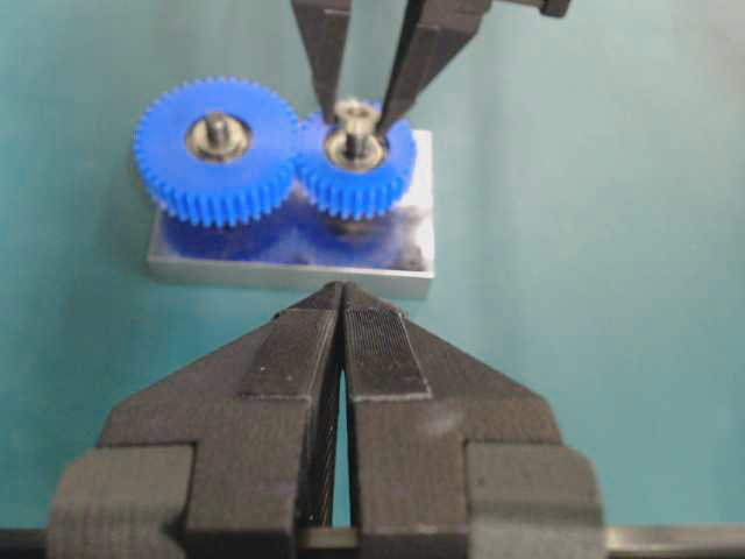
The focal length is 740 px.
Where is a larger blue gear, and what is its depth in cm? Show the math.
Position in the image: (205, 192)
Opposite edges: (133, 144), (292, 158)
Size in pixels = √((292 - 133)² + (158 - 144)²) = 160 px
Actual size ≈ 7.8 cm
Distance from the camera = focal length · actual size / size in pixels = 740 · 7.8 / 160 = 36.1 cm
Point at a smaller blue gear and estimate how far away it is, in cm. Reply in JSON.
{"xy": [355, 195], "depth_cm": 35.8}
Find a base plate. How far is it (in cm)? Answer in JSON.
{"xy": [298, 249], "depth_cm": 39.0}
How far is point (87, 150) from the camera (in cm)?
44.1
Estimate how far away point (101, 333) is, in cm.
38.0
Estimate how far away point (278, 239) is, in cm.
39.2
